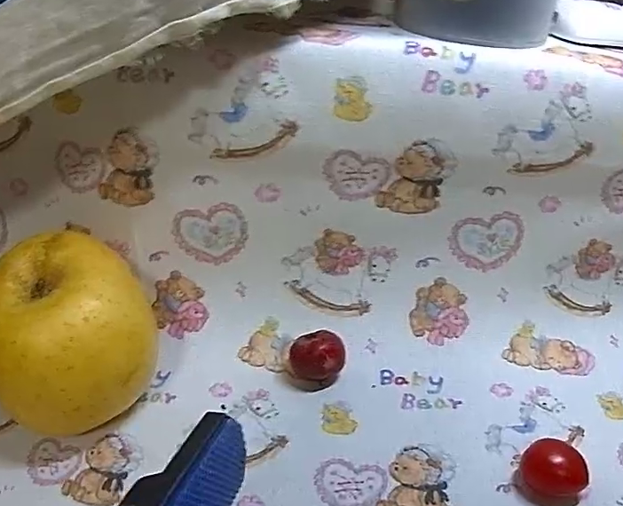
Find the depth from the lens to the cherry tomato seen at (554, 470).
Roughly 7.1 inches from the viewpoint.
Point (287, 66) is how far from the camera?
The camera is 8.5 inches from point (287, 66).
